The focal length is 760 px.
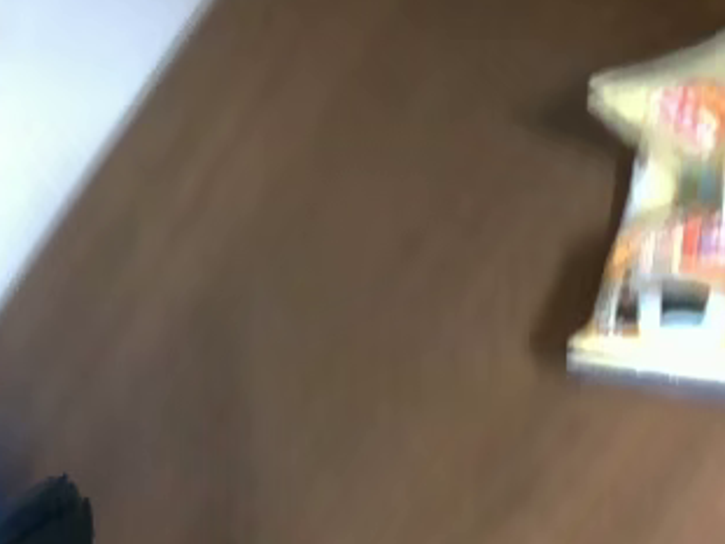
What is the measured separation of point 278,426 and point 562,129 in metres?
0.265

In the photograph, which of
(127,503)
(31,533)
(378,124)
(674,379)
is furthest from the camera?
(127,503)

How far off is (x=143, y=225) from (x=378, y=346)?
21.8 centimetres

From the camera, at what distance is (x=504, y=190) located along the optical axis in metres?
0.469

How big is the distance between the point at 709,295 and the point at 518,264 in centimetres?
12.0

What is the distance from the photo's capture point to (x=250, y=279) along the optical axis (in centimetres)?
53.9

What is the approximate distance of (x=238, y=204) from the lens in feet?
1.820

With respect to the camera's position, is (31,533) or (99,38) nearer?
(31,533)

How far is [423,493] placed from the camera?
0.458 meters

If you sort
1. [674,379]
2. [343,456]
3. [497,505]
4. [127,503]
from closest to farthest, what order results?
1. [674,379]
2. [497,505]
3. [343,456]
4. [127,503]

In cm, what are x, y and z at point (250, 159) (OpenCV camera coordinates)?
(-7.9, -8.1, 55.7)

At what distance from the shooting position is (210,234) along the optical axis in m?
0.560

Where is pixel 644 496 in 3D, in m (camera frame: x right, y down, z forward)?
(0.155, 0.123, 0.404)

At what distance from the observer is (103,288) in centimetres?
59.4

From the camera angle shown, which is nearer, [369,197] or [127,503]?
[369,197]

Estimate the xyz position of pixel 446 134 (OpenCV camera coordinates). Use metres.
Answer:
(0.056, -0.091, 0.493)

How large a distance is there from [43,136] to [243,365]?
0.224 metres

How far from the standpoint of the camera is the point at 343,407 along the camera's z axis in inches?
19.32

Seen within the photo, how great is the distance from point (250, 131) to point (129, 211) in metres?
0.116

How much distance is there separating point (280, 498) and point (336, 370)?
0.089 m

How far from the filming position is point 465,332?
0.464 metres

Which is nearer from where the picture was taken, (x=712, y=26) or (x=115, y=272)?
(x=712, y=26)

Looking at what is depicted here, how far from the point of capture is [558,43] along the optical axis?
470 millimetres
